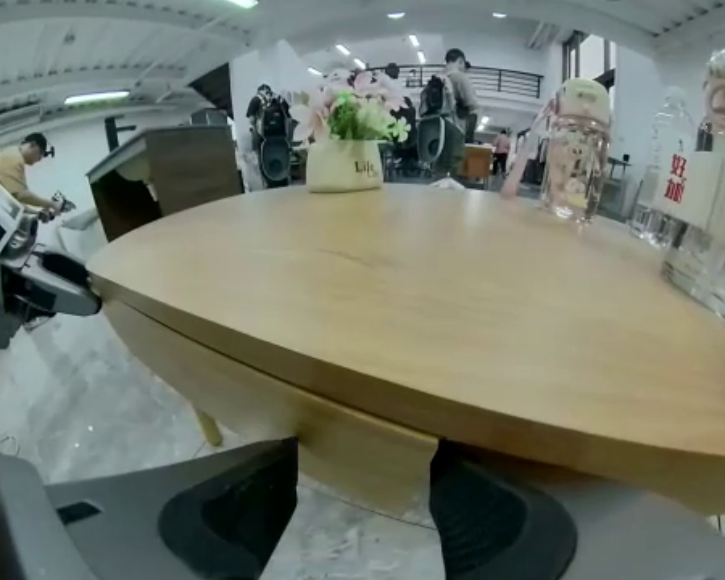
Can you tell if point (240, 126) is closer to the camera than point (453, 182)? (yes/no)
no

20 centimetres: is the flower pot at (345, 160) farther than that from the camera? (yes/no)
yes

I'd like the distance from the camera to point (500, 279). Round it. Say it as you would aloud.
nine centimetres

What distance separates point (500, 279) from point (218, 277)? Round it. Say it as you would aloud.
twelve centimetres

